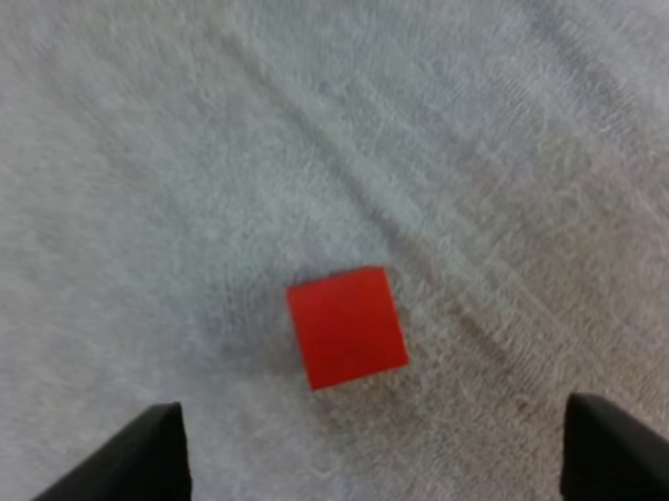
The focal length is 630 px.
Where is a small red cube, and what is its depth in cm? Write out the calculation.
Location: (347, 327)
Edge pixels: (332, 275), (361, 377)
Span in pixels = √((361 − 332)² + (377 − 275)²) = 106 px
Actual span ≈ 4.2 cm
Distance from the camera = focal length × actual span ÷ span in pixels = 630 × 4.2 ÷ 106 = 25.0 cm
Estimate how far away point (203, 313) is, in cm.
27.8
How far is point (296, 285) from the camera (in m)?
0.278
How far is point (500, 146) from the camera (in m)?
0.278
